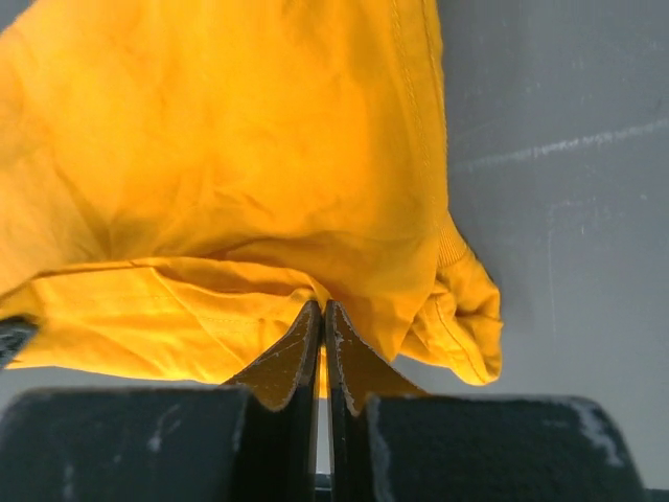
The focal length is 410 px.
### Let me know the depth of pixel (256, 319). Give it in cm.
~15.9 centimeters.

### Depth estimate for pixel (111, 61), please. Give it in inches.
~5.8 inches.

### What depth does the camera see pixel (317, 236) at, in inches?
~6.2 inches.

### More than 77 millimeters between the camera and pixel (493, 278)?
Yes.

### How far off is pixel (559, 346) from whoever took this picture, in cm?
~18.0 centimeters.

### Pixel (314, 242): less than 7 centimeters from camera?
No.

